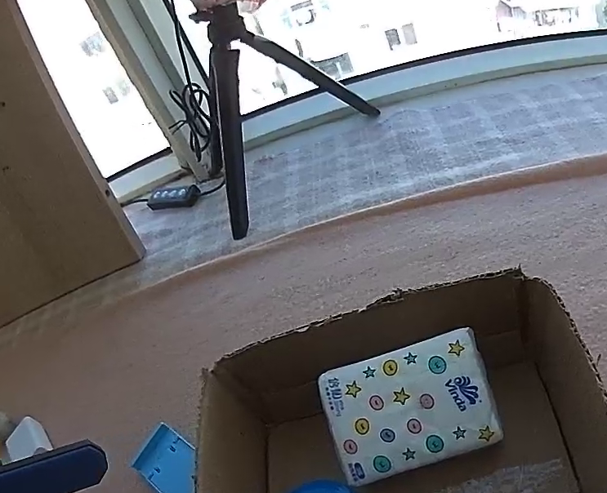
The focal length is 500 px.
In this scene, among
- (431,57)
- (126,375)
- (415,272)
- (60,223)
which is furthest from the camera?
(431,57)

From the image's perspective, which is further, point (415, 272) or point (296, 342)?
point (415, 272)

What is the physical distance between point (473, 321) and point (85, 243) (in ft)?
1.28

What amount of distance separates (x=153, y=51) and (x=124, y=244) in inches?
7.64

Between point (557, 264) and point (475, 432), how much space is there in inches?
5.54

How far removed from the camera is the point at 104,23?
42.6 cm

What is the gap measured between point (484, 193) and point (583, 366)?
207 mm

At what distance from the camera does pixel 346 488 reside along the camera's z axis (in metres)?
0.21

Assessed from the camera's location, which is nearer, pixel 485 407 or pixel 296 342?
pixel 485 407

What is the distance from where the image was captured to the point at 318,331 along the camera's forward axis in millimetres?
236

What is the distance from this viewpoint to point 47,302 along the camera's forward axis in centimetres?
51.3

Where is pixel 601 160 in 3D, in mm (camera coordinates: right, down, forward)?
(220, -78, 335)

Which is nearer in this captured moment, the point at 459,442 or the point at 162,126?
the point at 459,442

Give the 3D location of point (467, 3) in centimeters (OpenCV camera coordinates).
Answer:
(16.0, -27.4, 48.4)

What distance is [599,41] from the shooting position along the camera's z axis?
472 millimetres

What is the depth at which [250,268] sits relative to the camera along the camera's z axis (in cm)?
39.4

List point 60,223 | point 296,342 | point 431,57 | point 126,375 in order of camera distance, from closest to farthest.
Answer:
point 296,342 → point 126,375 → point 60,223 → point 431,57

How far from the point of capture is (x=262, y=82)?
21.78 inches

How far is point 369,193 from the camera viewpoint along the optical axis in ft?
1.34

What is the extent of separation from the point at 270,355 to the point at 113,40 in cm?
37.0

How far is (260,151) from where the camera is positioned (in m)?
0.54

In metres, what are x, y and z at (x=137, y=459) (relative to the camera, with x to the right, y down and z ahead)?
(-0.112, 0.130, 0.294)

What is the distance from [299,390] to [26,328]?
15.49 inches
